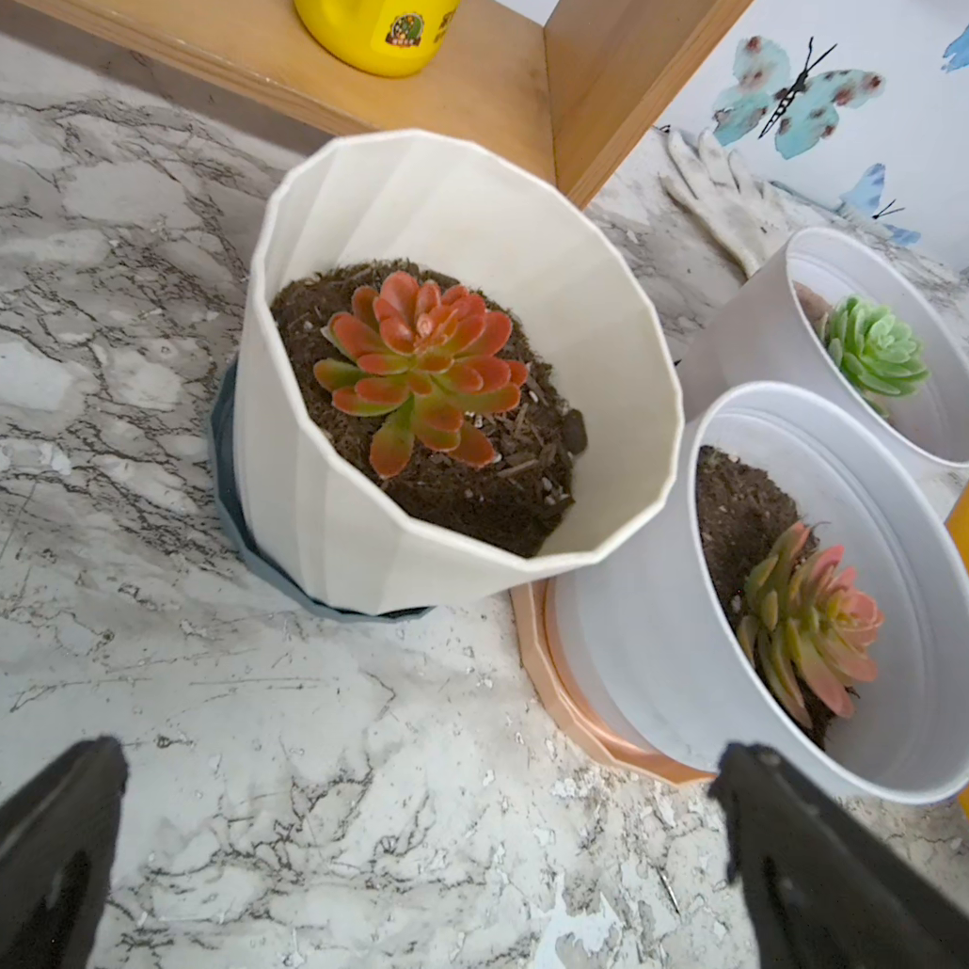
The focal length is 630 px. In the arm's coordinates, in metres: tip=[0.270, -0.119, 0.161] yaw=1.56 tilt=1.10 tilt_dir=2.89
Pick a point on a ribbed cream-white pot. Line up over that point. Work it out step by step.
Ribbed cream-white pot: at (389, 522)
Spot straight below the gripper: (231, 819)
Error right in the picture ≈ 0.004 m
Error up in the picture ≈ 0.050 m
Picture right, in the arm's axes = (cos(yaw), sin(yaw)) = (cos(1.56), sin(1.56)) = (0.011, 1.000)
Picture up, in the arm's axes = (-sin(yaw), cos(yaw)) = (-1.000, 0.011)
Move = error right × picture right + error up × picture up = 0.004 × (0.011, 1.000) + 0.050 × (-1.000, 0.011) = (-0.050, 0.005) m
Goal = tip + move = (0.270, -0.119) + (-0.050, 0.005) = (0.220, -0.114) m
Distance to move = √((-0.050)² + 0.005²) = 0.050 m
Lined up before the move (within 0.02 m)? 0.050 ≥ 0.02, so no
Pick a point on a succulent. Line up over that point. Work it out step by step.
Succulent: at (423, 370)
Spot straight below the gripper: (231, 819)
Error right in the picture ≈ 0.019 m
Error up in the picture ≈ 0.102 m
Picture right, in the arm's axes = (cos(yaw), sin(yaw)) = (cos(1.56), sin(1.56)) = (0.011, 1.000)
Picture up, in the arm's axes = (-sin(yaw), cos(yaw)) = (-1.000, 0.011)
Move = error right × picture right + error up × picture up = 0.019 × (0.011, 1.000) + 0.102 × (-1.000, 0.011) = (-0.102, 0.020) m
Goal = tip + move = (0.270, -0.119) + (-0.102, 0.020) = (0.168, -0.099) m
Distance to move = √((-0.102)² + 0.020²) = 0.104 m
Lined up before the move (within 0.02 m)? 0.104 ≥ 0.02, so no
